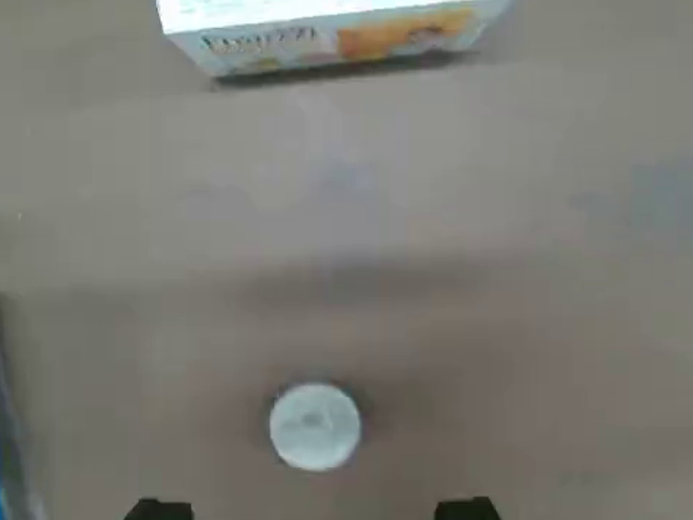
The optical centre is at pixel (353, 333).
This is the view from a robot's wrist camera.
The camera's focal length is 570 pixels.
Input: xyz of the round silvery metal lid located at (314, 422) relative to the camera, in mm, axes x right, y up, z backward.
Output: (-26, -59, -376)
